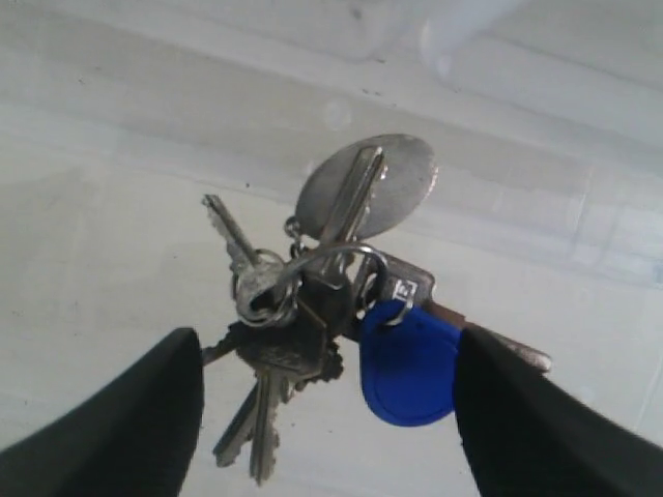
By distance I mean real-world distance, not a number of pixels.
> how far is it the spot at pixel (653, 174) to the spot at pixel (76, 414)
Around 9.6 inches
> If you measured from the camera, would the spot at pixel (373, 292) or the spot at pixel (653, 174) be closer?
The spot at pixel (373, 292)
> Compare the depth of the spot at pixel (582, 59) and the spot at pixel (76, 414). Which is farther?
The spot at pixel (582, 59)
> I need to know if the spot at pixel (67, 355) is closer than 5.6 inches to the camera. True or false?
False
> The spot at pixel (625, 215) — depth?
Around 9.1 inches
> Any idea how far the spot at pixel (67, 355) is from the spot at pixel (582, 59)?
Around 10.0 inches
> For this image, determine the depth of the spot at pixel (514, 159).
Around 8.9 inches
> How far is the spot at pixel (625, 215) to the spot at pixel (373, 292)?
Around 6.4 inches
